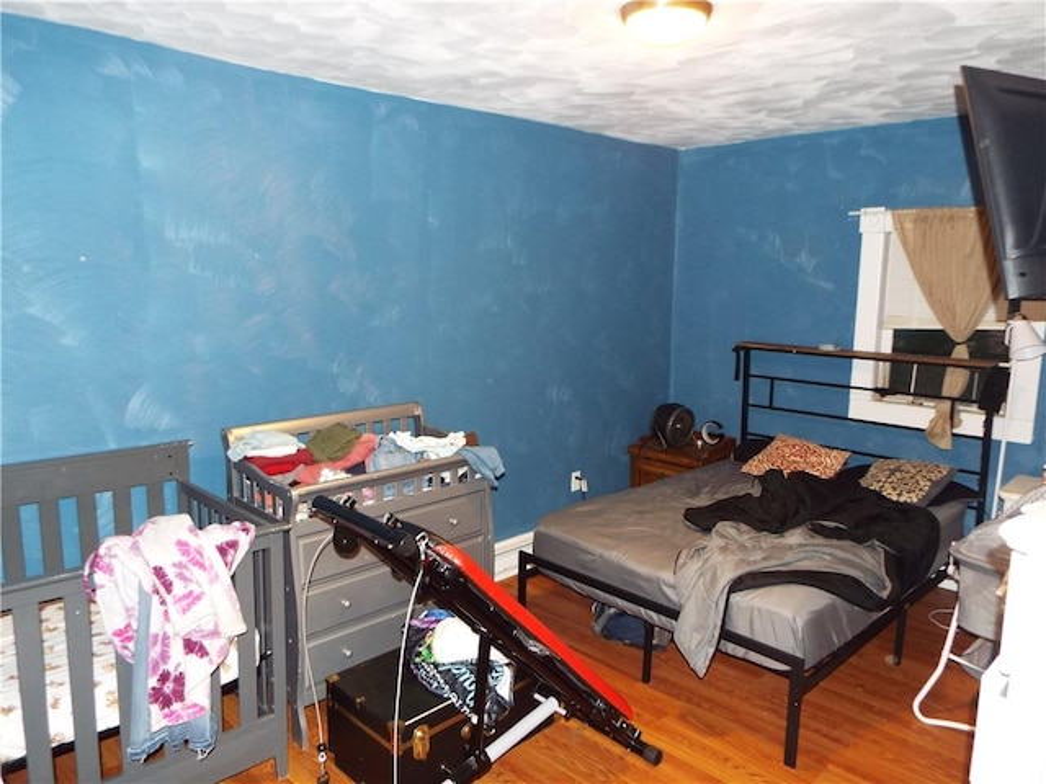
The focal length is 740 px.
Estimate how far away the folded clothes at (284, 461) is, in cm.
263.9
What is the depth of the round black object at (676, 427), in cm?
439.8
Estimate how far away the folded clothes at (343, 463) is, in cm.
275.4
